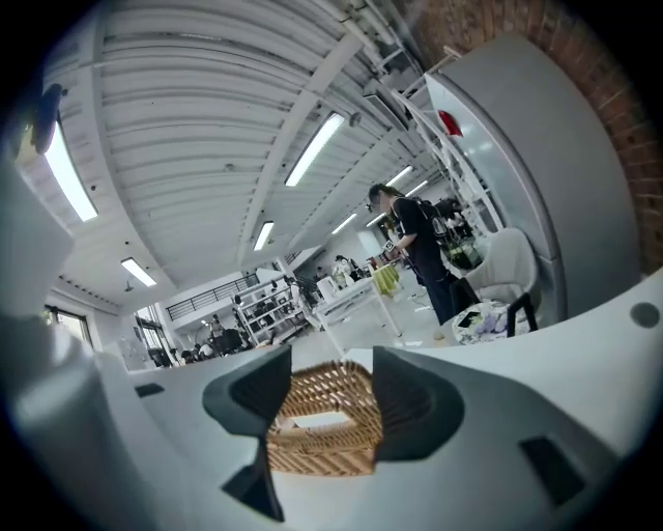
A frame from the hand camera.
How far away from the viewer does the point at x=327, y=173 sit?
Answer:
around 10.0 feet
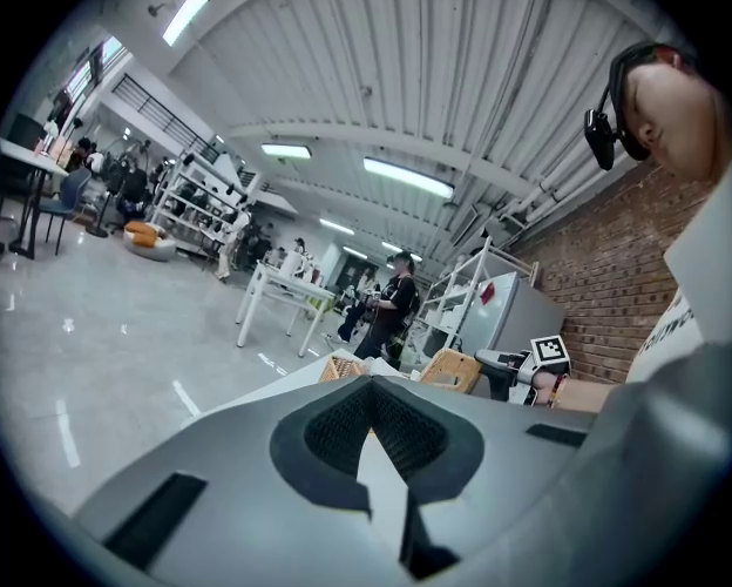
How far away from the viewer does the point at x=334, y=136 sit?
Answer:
around 6.3 feet
